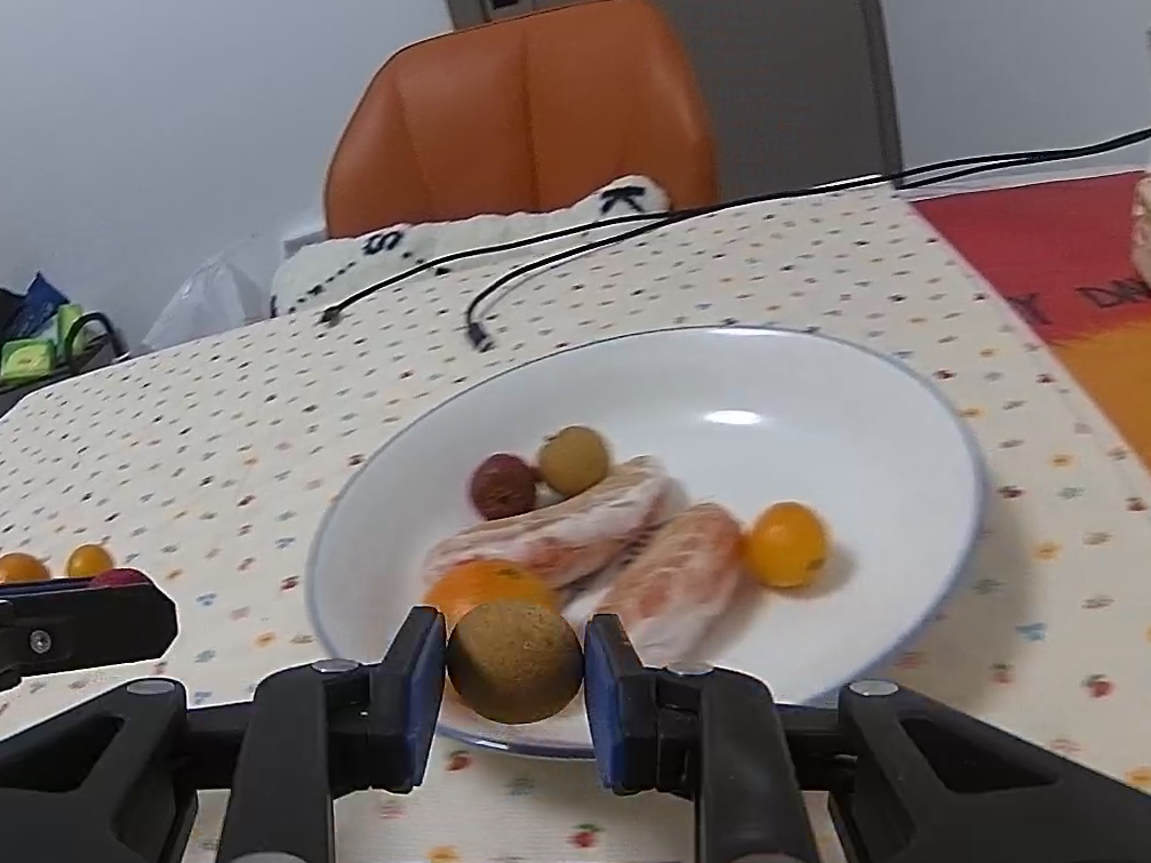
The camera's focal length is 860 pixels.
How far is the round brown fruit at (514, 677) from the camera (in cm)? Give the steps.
True size ≈ 1.9 cm
Opposite edges: (514, 600), (514, 724)
Size in pixels = 724 − 600 = 124 px
Distance = focal length × true size / size in pixels = 860 × 1.9 / 124 = 13.2 cm
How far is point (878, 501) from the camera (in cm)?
24.9
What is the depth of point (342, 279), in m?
0.91
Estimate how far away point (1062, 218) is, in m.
0.44
